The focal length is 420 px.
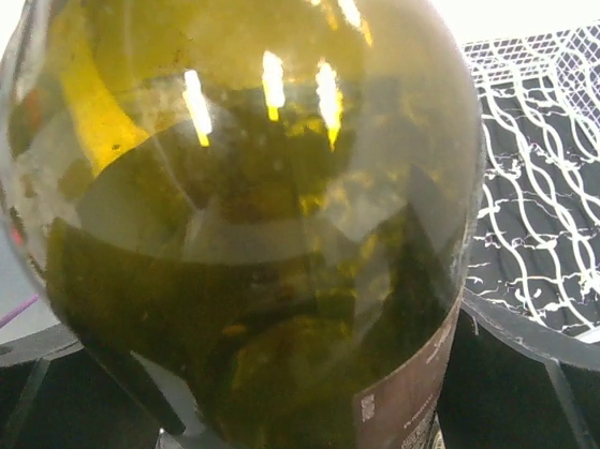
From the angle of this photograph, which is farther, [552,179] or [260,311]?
[552,179]

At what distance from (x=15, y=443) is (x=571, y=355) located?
0.299 ft

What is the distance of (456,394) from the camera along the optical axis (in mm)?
107

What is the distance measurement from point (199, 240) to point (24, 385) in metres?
0.034

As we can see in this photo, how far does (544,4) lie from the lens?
0.671 metres

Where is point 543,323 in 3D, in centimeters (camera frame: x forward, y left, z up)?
(43.1, -25.4, -10.3)

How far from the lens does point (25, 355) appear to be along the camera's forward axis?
7.3 cm

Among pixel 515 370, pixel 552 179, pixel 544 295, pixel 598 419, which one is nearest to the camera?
pixel 598 419

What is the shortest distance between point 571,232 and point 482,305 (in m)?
0.470

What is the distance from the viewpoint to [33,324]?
45.2 centimetres

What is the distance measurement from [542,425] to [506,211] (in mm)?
483

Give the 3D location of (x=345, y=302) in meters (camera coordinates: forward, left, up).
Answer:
(0.068, -0.007, -0.013)

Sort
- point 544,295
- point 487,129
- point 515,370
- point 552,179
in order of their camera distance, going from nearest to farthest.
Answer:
point 515,370 < point 544,295 < point 552,179 < point 487,129

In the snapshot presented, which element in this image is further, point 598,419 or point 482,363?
point 482,363

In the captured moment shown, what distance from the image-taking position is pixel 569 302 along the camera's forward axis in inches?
17.59

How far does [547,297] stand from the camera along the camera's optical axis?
0.452 m

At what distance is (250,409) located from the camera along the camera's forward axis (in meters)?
0.075

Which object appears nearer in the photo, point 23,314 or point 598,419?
point 598,419

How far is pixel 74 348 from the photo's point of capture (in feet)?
0.257

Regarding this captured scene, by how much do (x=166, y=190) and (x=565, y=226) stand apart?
1.785 ft

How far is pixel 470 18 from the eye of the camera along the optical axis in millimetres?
670

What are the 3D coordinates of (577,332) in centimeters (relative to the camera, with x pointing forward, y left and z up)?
(43.3, -29.1, -11.4)
